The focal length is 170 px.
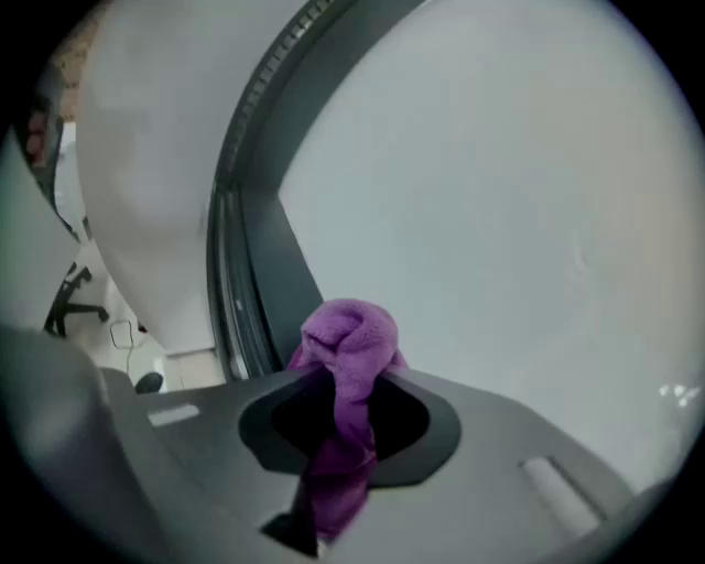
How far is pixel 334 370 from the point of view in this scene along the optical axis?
0.085 meters

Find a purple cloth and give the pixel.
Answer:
(348,345)

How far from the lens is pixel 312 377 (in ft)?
0.248

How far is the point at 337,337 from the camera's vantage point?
89 millimetres

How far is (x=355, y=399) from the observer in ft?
0.253

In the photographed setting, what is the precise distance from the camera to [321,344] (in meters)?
0.091

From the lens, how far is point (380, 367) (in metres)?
0.081

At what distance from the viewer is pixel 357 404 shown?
3.13 inches

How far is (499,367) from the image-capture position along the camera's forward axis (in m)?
0.070
